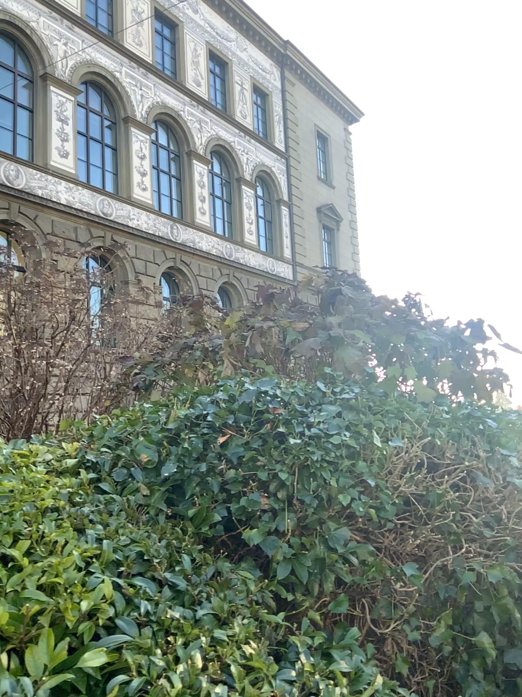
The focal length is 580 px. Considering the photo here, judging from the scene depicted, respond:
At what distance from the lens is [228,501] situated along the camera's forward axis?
1.88 meters

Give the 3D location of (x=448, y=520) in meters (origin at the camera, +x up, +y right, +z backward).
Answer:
(-0.64, 0.68, -2.06)

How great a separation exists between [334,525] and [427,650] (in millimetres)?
538

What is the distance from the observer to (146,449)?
1.92m

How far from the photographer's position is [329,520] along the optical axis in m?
1.85

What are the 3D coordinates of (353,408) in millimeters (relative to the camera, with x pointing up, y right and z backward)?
(-261, 363, -2234)

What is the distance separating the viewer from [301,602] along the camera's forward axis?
1.65 meters

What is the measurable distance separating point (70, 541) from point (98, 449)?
0.57 m

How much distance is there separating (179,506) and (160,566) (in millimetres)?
346

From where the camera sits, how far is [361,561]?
1815 millimetres

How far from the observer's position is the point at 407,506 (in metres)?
2.08

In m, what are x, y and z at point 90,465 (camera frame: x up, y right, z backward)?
(-0.41, -0.56, -1.90)

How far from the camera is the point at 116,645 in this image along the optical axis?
1.18m

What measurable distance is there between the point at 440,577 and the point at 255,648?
87 cm

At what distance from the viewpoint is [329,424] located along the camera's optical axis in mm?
1997

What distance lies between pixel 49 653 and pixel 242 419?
1.03 m

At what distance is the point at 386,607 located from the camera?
1.90 m
